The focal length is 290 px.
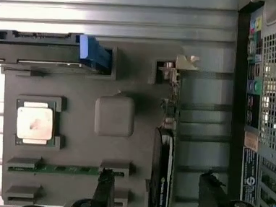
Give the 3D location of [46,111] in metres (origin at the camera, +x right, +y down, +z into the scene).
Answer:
(-0.108, 0.010, 0.340)

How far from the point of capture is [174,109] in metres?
0.280

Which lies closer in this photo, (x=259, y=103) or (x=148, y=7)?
(x=259, y=103)

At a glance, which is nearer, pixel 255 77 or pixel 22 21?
pixel 255 77

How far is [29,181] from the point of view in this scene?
357mm

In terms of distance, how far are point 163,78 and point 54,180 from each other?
18.5 centimetres

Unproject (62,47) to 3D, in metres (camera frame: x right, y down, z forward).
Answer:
(-0.053, -0.040, 0.199)

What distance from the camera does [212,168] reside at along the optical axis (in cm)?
36.3

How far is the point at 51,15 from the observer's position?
353 mm

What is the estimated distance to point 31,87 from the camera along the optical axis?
351 millimetres

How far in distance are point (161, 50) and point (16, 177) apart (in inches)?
9.38

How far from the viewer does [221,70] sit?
353 millimetres

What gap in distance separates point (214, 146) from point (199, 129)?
0.029 m

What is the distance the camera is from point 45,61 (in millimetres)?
201

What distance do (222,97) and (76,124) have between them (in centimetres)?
18.4

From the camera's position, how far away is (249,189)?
34.6 cm

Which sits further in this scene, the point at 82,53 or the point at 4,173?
the point at 4,173
